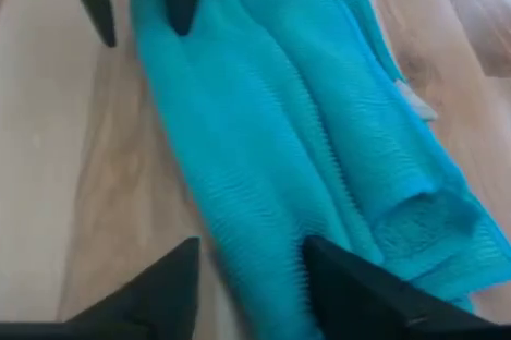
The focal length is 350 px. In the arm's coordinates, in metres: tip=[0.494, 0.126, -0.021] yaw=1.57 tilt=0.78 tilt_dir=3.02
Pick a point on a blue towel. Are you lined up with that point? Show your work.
Blue towel: pixel (312, 156)
Where the gripper would land if it went straight down: (249, 254)
Gap right in the image ≈ 0.025 m
Gap up in the image ≈ 0.037 m
Image right, in the arm's axes = (cos(yaw), sin(yaw)) = (cos(1.57), sin(1.57)) = (0.001, 1.000)
Image up, in the arm's axes = (-sin(yaw), cos(yaw)) = (-1.000, 0.001)
Move = gap right * image right + gap up * image up = 0.025 * (0.001, 1.000) + 0.037 * (-1.000, 0.001) = (-0.037, 0.025) m
New position = tip + move = (0.494, 0.126) + (-0.037, 0.025) = (0.457, 0.151) m
Distance to move = sqrt((-0.037)^2 + 0.025^2) = 0.045 m
Lined up (within 0.02 m)? 0.045 >= 0.02, so no
